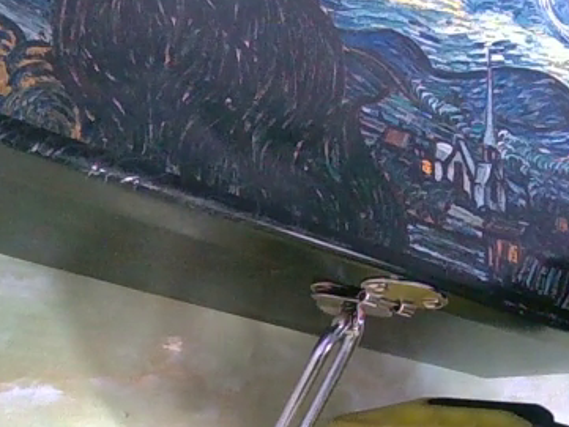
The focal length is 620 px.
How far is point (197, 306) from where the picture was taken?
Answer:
Approximately 0.201 m.
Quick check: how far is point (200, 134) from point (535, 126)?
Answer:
Approximately 0.101 m.
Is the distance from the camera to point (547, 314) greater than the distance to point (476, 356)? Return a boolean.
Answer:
False
